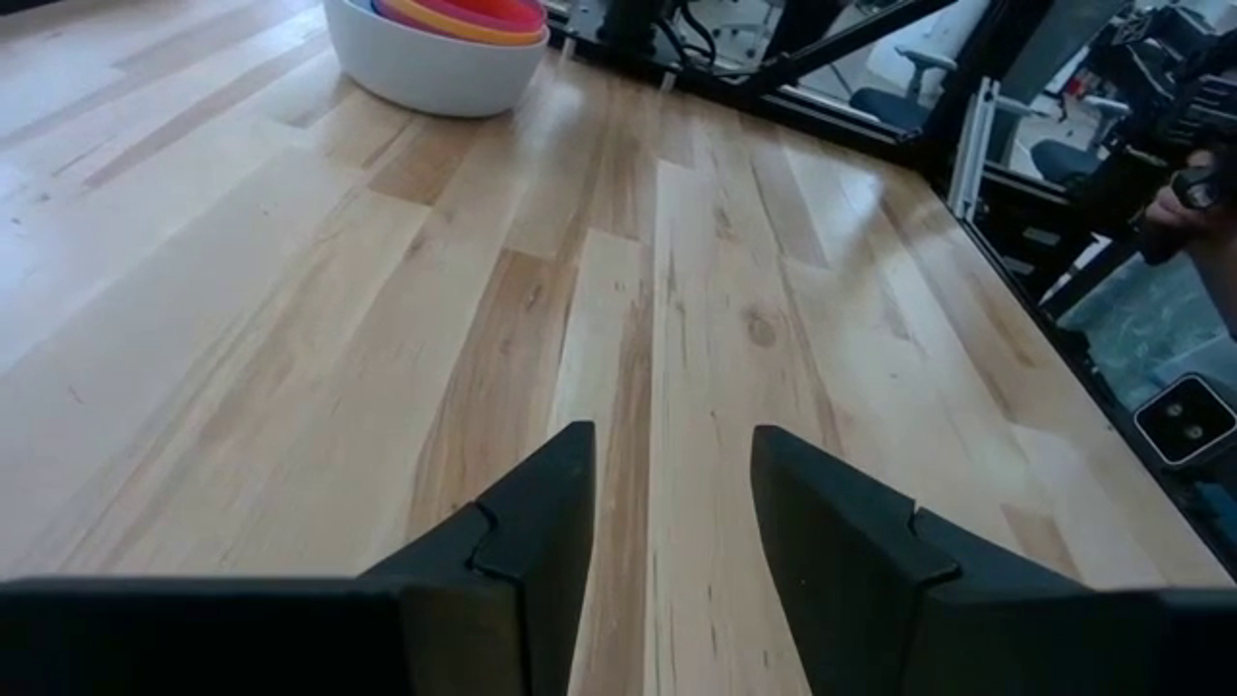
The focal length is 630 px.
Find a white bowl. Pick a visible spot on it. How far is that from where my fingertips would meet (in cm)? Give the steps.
Where the fingertips would meet: pixel (681, 466), depth: about 11.0 cm
White bowl: pixel (445, 76), depth: about 41.8 cm
Forward = object depth - fingertip depth = 41.8 - 11.0 = 30.8 cm
Right of the fingertips: about -13.0 cm
Down from the fingertips: about -20.8 cm
Distance = sqrt(forward^2 + right^2 + down^2) = sqrt(30.8^2 + (-13.0)^2 + (-20.8)^2) = 39.4 cm
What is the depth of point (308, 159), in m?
0.349
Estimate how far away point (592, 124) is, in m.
0.512
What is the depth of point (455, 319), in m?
0.290
